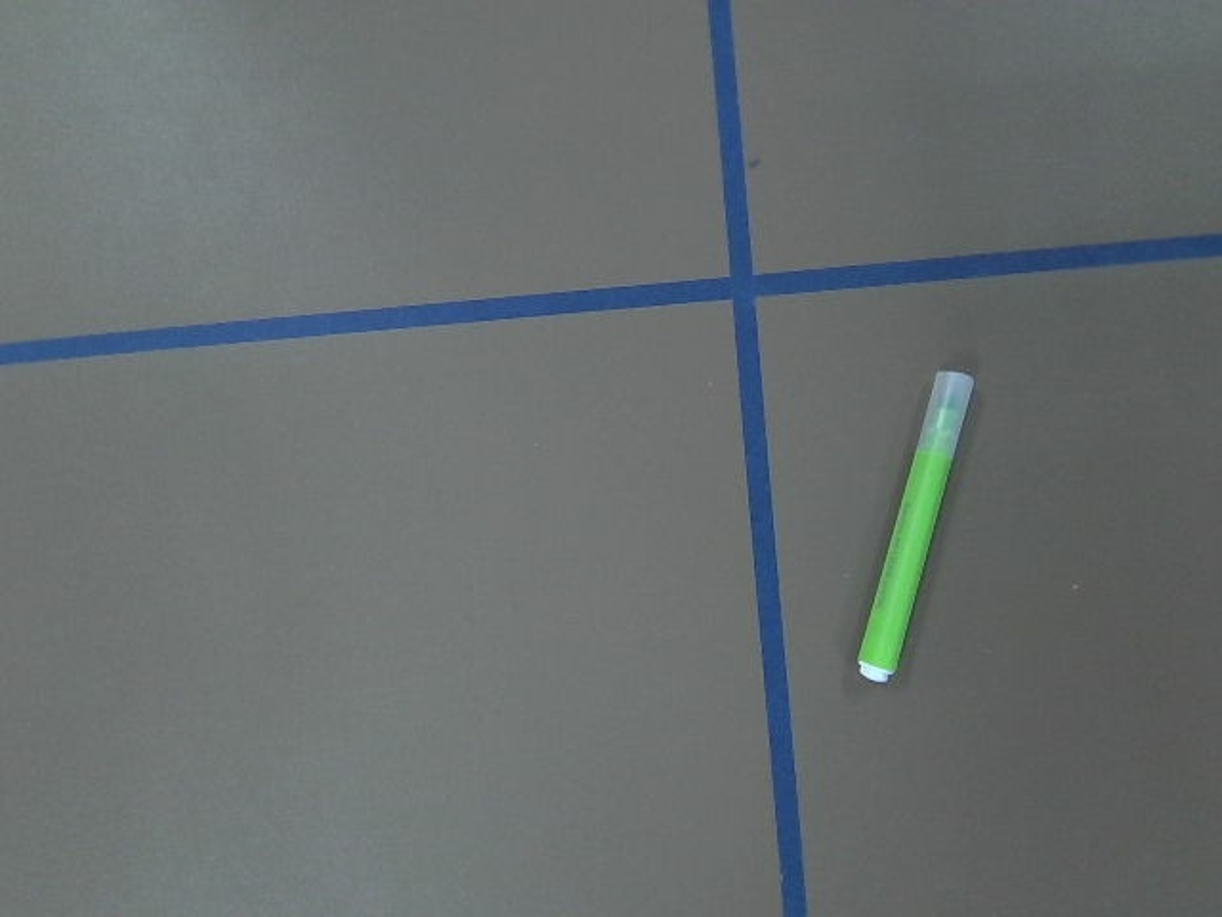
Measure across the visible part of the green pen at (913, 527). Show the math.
Physical size ≈ 13.4 cm
Endpoints: (872, 680), (955, 372)
Size in the image = √((955 - 872)² + (680 - 372)²) = 319 px
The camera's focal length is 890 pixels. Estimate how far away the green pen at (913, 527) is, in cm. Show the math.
Distance = focal length × physical size / size in the image = 890 × 13.4 / 319 = 37.4 cm
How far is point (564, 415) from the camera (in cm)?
39.7
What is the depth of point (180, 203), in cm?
41.3
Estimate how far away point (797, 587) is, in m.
0.387
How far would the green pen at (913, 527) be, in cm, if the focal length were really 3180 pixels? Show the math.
Distance = focal length × physical size / size in the image = 3180 × 13.4 / 319 = 133.6 cm
